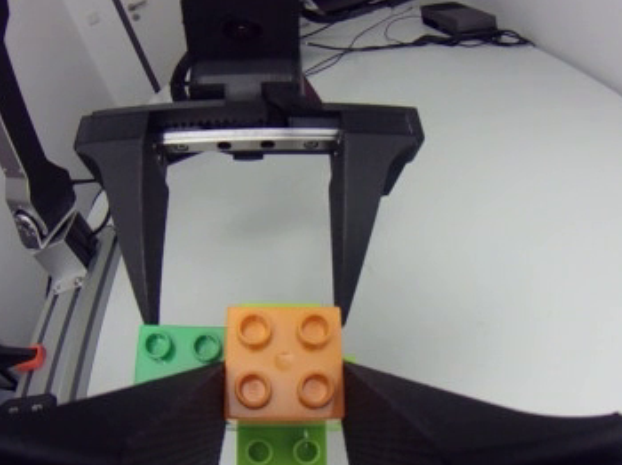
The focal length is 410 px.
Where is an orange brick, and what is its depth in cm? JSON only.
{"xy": [283, 366], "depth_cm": 10.9}
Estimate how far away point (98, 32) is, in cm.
218.6
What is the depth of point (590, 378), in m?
0.241
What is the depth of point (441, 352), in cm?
30.6
